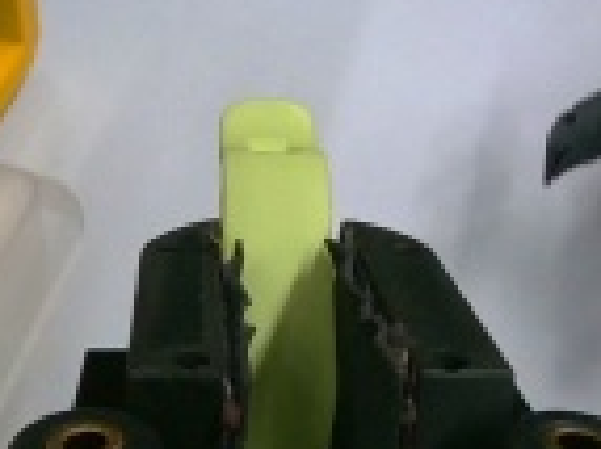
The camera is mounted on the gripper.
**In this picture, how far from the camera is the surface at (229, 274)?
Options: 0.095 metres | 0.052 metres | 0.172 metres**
0.095 metres

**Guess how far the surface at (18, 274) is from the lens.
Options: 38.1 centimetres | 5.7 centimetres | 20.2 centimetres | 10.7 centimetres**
20.2 centimetres

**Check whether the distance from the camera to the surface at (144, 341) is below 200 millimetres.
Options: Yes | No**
Yes

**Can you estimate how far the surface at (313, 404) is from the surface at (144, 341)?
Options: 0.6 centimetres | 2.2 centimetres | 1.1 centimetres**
2.2 centimetres

